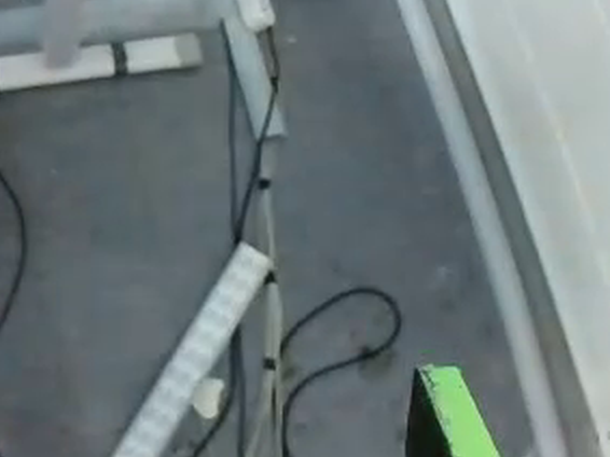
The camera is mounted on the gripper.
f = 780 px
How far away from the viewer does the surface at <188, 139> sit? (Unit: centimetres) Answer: 132.5cm.
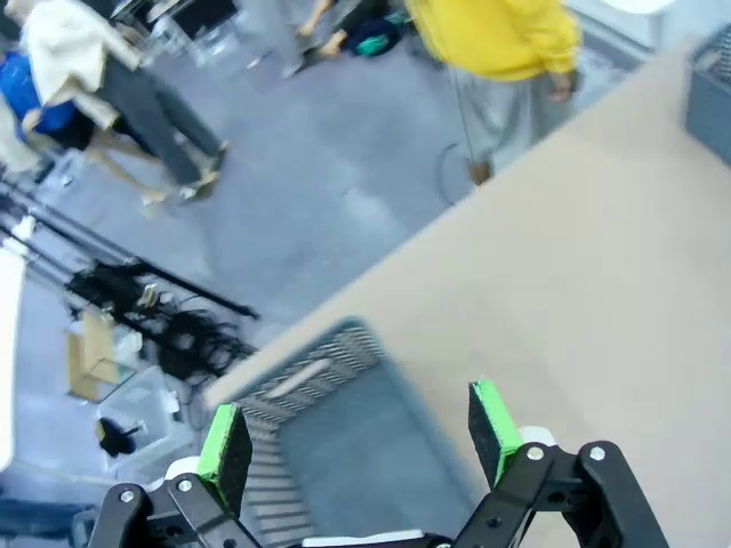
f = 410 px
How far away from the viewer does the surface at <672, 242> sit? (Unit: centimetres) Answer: 43.4cm.
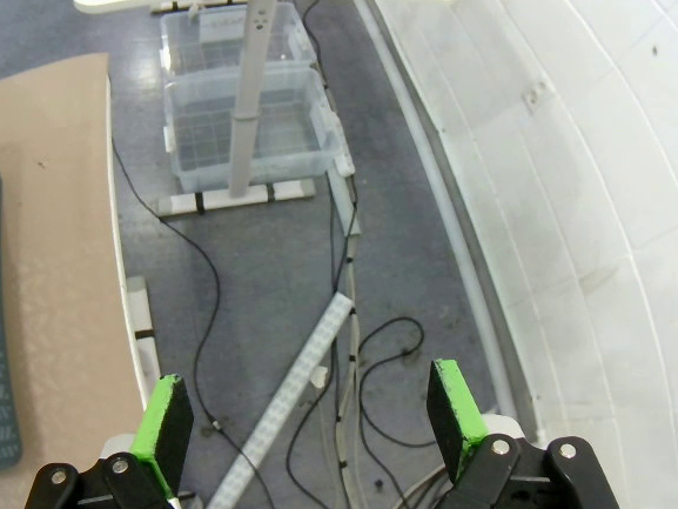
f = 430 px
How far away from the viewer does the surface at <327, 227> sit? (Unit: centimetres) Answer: 137.0cm.
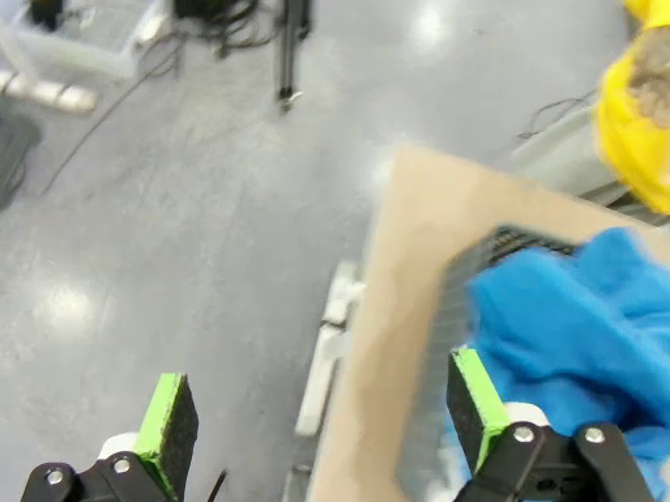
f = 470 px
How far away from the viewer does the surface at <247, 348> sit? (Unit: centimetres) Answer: 135.2cm.
